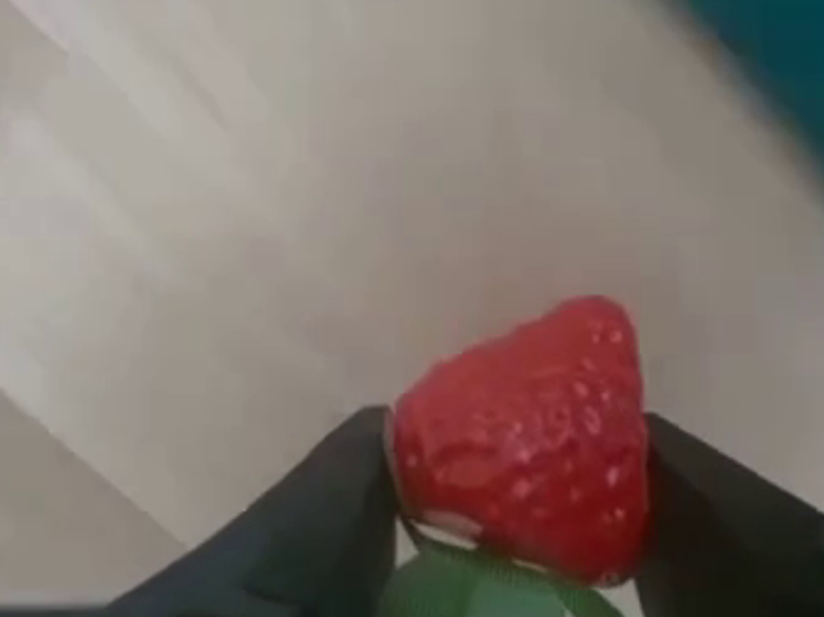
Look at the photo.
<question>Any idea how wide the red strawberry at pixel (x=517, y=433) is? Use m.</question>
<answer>About 0.029 m across.</answer>
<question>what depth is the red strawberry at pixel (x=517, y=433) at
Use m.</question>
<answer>The camera is 0.087 m from the red strawberry at pixel (x=517, y=433).</answer>
